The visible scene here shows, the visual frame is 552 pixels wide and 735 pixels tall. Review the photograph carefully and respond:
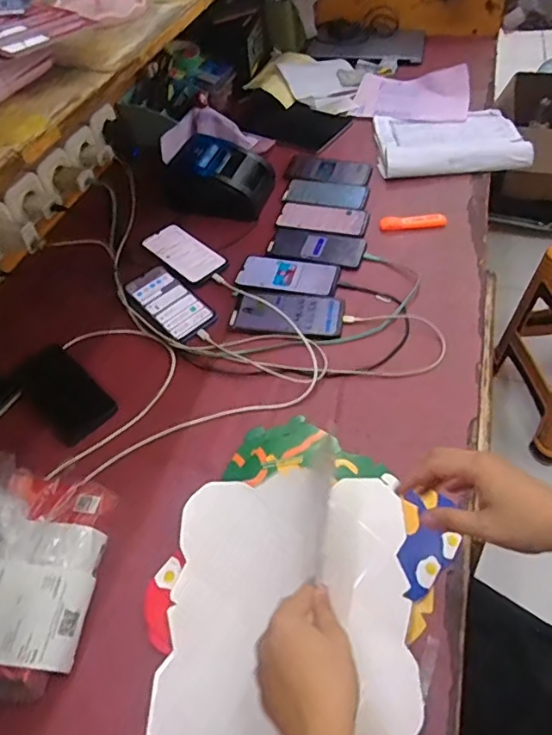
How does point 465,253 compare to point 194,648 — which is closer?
point 194,648

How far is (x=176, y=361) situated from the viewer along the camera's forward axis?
806mm

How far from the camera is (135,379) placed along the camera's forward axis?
0.791 metres

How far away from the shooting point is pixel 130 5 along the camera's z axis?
1.939 feet

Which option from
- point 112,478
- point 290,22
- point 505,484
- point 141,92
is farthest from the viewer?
point 290,22

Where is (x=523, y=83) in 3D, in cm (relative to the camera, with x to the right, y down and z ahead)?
(107.6, -123.0, 211.5)

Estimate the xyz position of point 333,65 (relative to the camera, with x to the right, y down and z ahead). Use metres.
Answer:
(0.154, -0.815, 1.342)

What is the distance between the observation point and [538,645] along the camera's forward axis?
1.839 feet

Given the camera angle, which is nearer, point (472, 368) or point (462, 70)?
point (472, 368)

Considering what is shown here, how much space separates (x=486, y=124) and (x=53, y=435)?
1.063m

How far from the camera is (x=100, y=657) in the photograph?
24.00 inches

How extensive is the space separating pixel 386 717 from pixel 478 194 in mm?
858

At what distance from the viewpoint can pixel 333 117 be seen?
1.231 m

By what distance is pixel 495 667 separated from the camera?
584 mm

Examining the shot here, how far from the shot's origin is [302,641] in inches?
16.29

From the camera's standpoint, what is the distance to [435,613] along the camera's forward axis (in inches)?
22.92

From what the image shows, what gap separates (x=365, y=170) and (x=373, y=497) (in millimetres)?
689

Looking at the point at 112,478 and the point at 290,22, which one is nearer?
the point at 112,478

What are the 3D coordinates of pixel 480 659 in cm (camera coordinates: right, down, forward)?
(21.3, 29.4, 60.1)

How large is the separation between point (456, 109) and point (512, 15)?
56.7 cm

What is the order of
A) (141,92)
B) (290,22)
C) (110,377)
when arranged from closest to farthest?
(110,377) → (141,92) → (290,22)

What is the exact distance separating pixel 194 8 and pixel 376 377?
52.7cm

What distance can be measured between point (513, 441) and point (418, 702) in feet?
4.110
